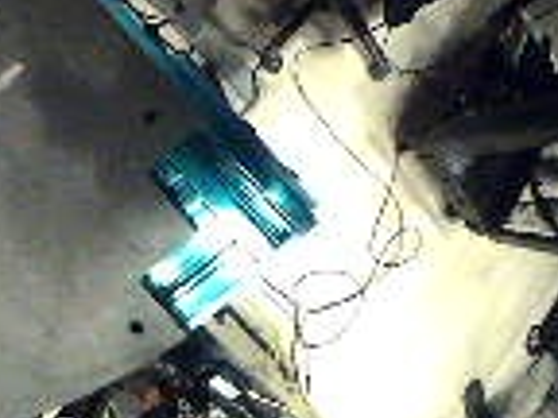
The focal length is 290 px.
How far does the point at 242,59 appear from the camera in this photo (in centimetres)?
88.6

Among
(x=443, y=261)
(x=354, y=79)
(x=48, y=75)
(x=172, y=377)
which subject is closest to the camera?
(x=48, y=75)

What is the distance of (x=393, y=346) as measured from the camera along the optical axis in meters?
1.140

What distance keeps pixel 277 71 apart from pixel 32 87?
86.6 centimetres

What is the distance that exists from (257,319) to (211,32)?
101.2cm

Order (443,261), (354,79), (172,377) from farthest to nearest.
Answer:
(443,261) → (354,79) → (172,377)

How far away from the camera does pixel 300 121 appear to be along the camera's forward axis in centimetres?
96.7

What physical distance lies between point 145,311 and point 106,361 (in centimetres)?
4.8

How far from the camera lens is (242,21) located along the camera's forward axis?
86.9cm

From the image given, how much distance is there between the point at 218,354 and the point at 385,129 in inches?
34.54

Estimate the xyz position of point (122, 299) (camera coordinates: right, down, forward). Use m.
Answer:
(-0.087, 0.058, 0.155)

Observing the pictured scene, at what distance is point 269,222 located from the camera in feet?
0.599

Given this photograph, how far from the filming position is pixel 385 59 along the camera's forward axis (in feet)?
3.059

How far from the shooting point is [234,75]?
88.7 centimetres

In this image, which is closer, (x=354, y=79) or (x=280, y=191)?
(x=280, y=191)

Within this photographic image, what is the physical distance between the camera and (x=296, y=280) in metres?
1.023

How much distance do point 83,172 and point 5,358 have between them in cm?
15.8

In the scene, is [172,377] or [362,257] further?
[362,257]

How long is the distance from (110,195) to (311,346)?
1067mm

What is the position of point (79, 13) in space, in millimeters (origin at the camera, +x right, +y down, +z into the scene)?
(-124, -123, 128)

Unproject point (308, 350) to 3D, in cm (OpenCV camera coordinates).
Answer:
(12.3, 51.1, 105.8)

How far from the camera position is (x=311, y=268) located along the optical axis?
1.029m

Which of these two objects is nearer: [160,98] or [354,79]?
[160,98]
